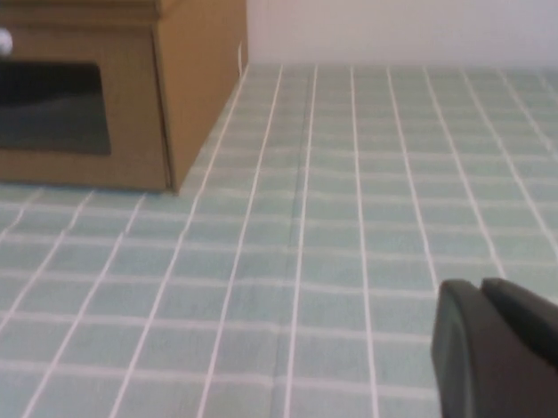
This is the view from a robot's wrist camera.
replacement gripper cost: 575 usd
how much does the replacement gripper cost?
575 usd
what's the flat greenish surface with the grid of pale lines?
it looks like a tiled floor with pale grout lines.
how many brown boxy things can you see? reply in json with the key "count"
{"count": 1}
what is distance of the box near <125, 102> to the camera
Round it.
17 inches
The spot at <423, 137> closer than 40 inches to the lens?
yes
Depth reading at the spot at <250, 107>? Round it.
25 inches
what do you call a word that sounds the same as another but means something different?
it's called a homophone.
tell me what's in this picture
a greenish tiled surface with a brown boxy unit at the upper left and part of a dark gripper at the lower right.
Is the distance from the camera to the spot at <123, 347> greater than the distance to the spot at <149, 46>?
no
